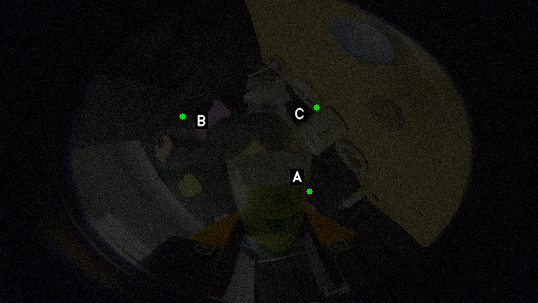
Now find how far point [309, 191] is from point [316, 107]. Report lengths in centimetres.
56.0 cm.

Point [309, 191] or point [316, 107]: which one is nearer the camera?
Point [316, 107].

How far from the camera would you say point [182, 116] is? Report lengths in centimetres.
80.1 cm.

